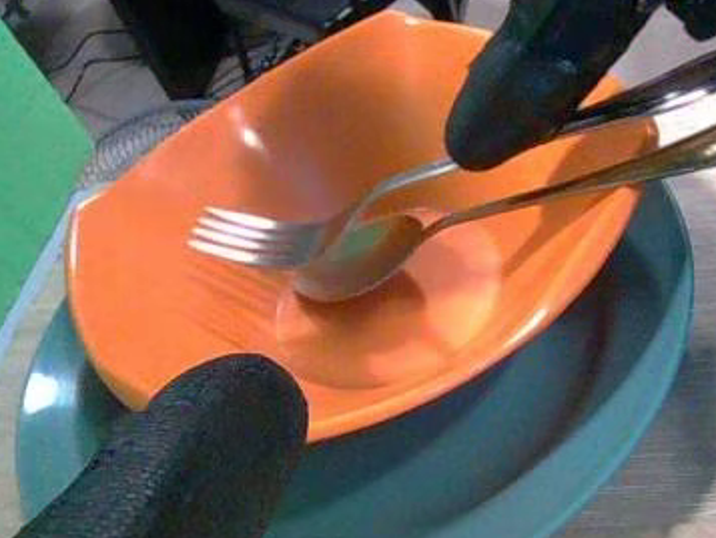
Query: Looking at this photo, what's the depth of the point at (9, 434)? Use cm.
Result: Around 34.5 cm.
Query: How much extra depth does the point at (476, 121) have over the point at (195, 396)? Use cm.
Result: Around 15.2 cm.
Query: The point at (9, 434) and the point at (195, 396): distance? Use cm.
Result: Around 29.3 cm.
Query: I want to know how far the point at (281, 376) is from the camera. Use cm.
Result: Around 9.9 cm.
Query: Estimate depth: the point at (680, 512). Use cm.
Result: Around 22.2 cm.
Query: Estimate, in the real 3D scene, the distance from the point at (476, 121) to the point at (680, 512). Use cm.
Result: Around 12.7 cm.
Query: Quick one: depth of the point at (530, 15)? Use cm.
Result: Around 21.8 cm.
